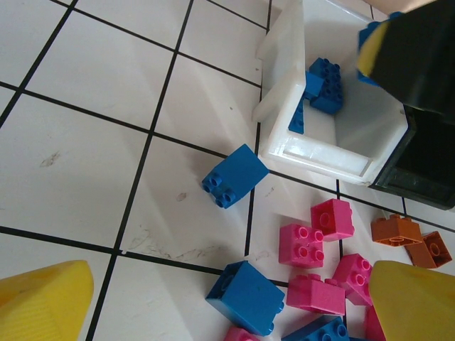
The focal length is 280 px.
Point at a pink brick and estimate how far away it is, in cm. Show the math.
Position in the image: (301, 241)
Edges: (279, 245), (322, 246)
Size in the image = sqrt((322 - 279)**2 + (246 - 245)**2) = 43 px
Physical size ~ 3.6 cm
Depth = focal length * physical size / size in the image = 280 * 3.6 / 43 = 23.4 cm
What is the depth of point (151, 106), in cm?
24.8
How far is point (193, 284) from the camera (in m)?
0.205
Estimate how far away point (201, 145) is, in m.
0.253
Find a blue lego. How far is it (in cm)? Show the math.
Position in the image: (242, 294)
Edges: (220, 275), (272, 319)
Size in the image = sqrt((272 - 220)**2 + (319 - 275)**2) = 68 px
Physical size ~ 4.7 cm
Depth = focal length * physical size / size in the image = 280 * 4.7 / 68 = 19.4 cm
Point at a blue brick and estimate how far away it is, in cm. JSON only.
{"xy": [329, 101], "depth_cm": 31.8}
